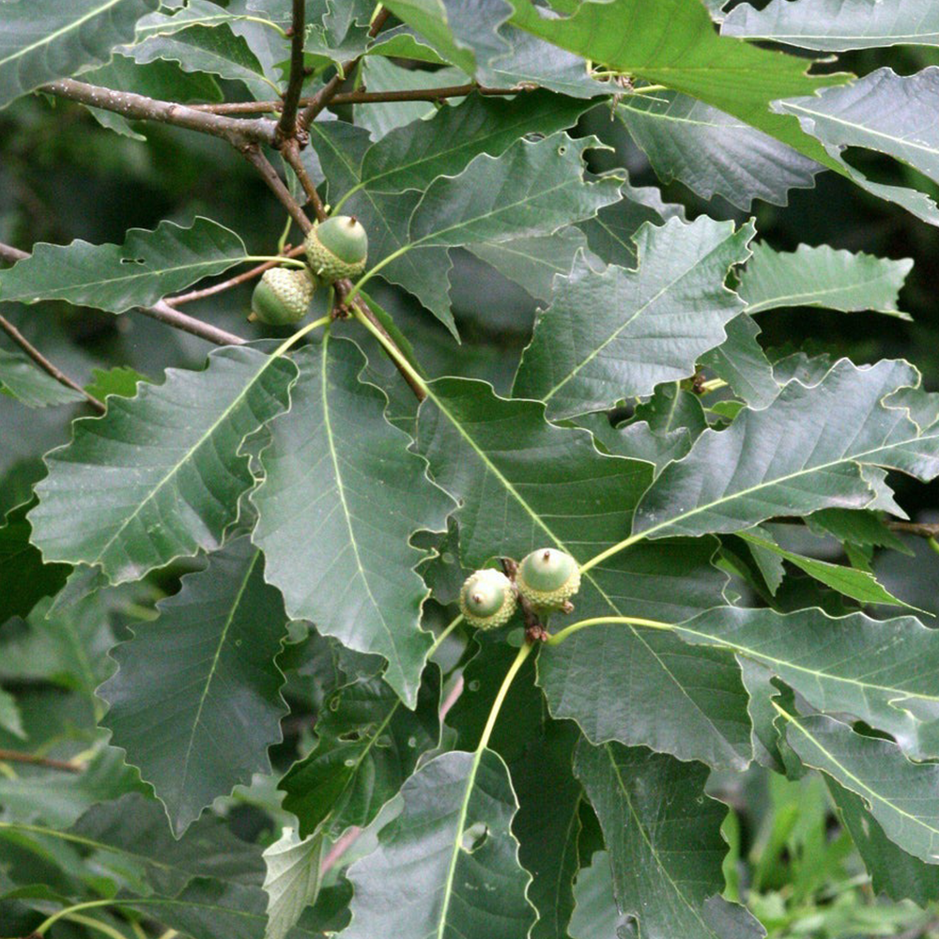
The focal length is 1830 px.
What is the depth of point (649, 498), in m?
0.593
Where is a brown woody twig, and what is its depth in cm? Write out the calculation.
Location: (366, 97)
Edge pixels: (194, 108), (532, 85)
Size in the image = sqrt((532 - 194)^2 + (108 - 85)^2) = 339 px
Physical size: about 11.9 cm
Depth = focal length * physical size / size in the image = 1830 * 11.9 / 339 = 64.2 cm
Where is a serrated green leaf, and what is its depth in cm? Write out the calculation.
Location: (581, 516)
Edge pixels: (449, 378), (728, 764)
Size in the image = sqrt((728 - 449)^2 + (764 - 378)^2) = 476 px
Physical size: about 15.4 cm
Depth = focal length * physical size / size in the image = 1830 * 15.4 / 476 = 59.2 cm
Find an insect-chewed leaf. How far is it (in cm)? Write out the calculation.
Location: (348, 513)
Edge pixels: (315, 346), (410, 704)
Size in the image = sqrt((410 - 315)^2 + (704 - 346)^2) = 370 px
Physical size: about 11.5 cm
Depth = focal length * physical size / size in the image = 1830 * 11.5 / 370 = 56.9 cm
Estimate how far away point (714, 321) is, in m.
0.612
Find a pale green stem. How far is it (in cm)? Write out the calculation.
Location: (607, 622)
Edge pixels: (547, 640), (669, 623)
Size in the image = sqrt((669 - 547)^2 + (640 - 623)^2) = 123 px
Physical size: about 3.9 cm
Depth = focal length * physical size / size in the image = 1830 * 3.9 / 123 = 58.0 cm
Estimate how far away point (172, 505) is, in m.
0.562
